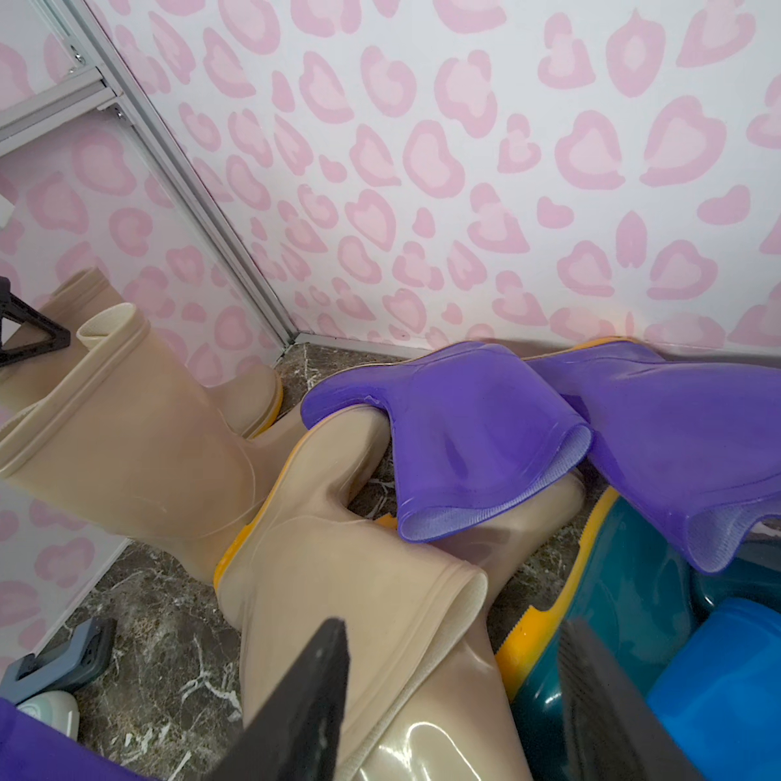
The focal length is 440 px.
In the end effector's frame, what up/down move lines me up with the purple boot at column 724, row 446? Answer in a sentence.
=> In the gripper's own frame, the vertical correction needed to align with the purple boot at column 724, row 446 is 0.068 m down.
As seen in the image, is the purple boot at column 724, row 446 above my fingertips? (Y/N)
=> Y.
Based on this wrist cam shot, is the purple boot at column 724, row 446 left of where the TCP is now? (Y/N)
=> N.
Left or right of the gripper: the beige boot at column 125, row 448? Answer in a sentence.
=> To bring the tool in line with the beige boot at column 125, row 448, nudge it left.
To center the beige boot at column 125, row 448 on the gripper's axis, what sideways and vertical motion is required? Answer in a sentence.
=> To center the beige boot at column 125, row 448 on the tool axis, the gripper moves 0.257 m left and 0.103 m down.
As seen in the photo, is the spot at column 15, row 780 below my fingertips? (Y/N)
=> Y.
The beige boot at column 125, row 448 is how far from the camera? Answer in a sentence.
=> The estimated depth of the beige boot at column 125, row 448 from the camera is 0.344 m.
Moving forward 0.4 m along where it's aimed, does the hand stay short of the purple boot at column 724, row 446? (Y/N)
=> N.
